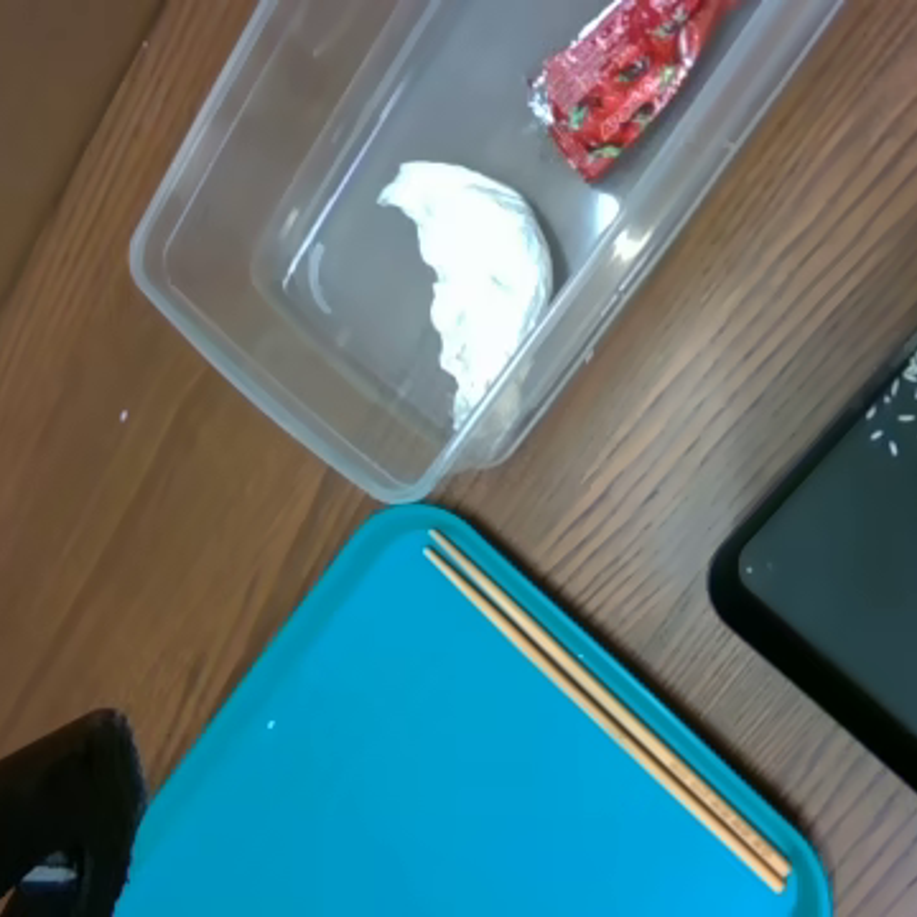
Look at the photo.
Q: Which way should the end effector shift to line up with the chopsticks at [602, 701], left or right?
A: Right.
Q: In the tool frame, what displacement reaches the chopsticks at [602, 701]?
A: 3.4 cm right, 21.3 cm down, 25.4 cm forward.
